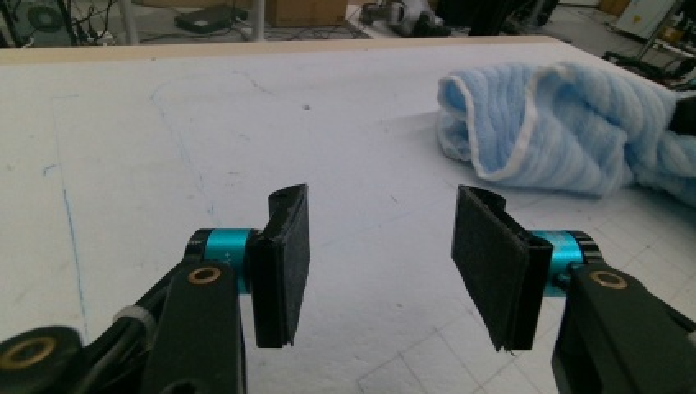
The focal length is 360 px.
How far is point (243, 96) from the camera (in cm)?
25.2
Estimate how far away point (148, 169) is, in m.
0.180
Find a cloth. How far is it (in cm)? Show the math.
Position in the image: (557, 127)
Edges: (562, 189), (576, 64)
Span in the image = sqrt((576 - 562)^2 + (189 - 64)^2) = 126 px
Real span: about 7.7 cm
Depth = focal length * real span / span in the image = 360 * 7.7 / 126 = 22.0 cm
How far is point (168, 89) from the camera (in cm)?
24.0
